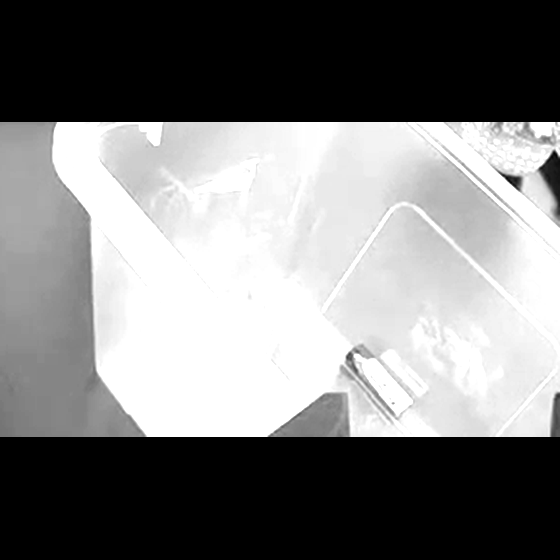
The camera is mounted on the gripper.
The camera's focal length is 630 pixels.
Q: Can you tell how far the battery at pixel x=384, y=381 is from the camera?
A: 38.6 cm
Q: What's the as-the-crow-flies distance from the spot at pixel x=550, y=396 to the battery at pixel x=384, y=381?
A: 10.8 cm
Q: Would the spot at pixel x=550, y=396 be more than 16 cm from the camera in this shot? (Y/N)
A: Y
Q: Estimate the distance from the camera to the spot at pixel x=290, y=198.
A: 37.4 cm
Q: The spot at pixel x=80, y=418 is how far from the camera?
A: 33.7 cm
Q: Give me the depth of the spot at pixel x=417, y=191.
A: 34.2 cm
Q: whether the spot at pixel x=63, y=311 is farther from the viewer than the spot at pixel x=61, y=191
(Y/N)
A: N
